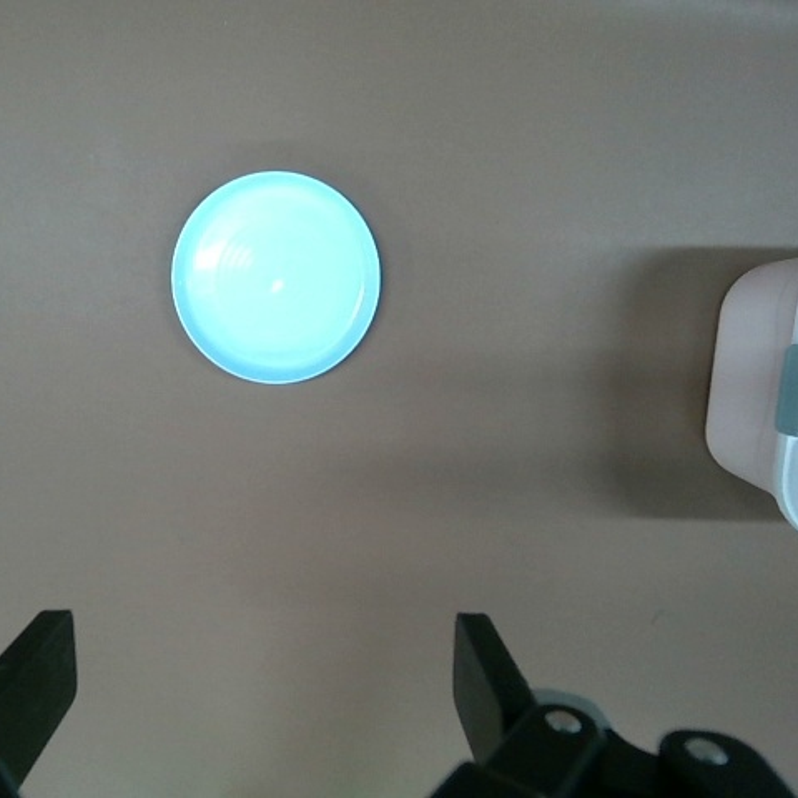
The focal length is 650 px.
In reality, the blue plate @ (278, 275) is 7.4 in wide.
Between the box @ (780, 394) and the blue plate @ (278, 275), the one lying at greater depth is the blue plate.
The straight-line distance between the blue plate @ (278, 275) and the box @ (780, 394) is 15.9 in.
